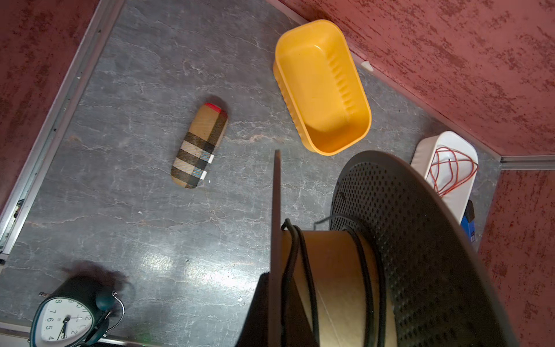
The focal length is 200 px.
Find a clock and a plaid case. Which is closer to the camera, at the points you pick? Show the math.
Clock: at (70, 321), depth ≈ 30.9 cm
Plaid case: at (205, 134), depth ≈ 36.9 cm
Compare the depths: 30.9 < 36.9
Answer: clock
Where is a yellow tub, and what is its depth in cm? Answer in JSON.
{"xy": [315, 70], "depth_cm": 46.0}
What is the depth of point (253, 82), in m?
0.43
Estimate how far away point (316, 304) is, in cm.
10.1
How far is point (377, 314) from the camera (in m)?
0.10
